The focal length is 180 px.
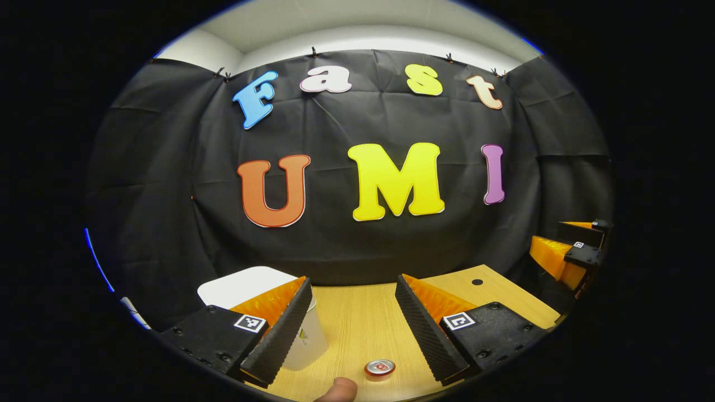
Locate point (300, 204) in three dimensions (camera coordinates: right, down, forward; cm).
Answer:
(-20.1, -0.9, 62.2)

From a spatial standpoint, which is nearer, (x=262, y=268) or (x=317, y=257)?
(x=262, y=268)

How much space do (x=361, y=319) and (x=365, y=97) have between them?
93.4 cm

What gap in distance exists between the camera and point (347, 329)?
1.362ft

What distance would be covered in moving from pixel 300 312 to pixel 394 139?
65.8 cm

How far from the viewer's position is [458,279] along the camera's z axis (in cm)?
62.0

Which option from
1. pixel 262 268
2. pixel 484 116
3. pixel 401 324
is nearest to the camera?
pixel 262 268

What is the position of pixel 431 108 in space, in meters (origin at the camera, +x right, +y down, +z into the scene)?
(0.331, -0.491, 0.623)

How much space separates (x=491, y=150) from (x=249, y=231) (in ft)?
3.63

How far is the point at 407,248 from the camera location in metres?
0.64

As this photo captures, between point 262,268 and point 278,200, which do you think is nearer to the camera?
point 262,268

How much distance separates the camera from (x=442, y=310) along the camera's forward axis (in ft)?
0.27

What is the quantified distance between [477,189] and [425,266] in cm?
41.9

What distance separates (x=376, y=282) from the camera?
2.134ft

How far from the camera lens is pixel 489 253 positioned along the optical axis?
659mm

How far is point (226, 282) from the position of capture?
27.0 centimetres

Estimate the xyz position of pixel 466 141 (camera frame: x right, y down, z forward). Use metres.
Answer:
(0.462, -0.308, 0.598)

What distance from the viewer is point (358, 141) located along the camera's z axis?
2.019 ft

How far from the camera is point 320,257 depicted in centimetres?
62.6

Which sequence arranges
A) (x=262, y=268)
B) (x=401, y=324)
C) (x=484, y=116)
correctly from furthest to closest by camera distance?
(x=484, y=116), (x=401, y=324), (x=262, y=268)

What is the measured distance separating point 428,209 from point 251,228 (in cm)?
68.2

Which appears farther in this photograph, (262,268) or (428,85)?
(428,85)

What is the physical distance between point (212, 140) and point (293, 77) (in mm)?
528
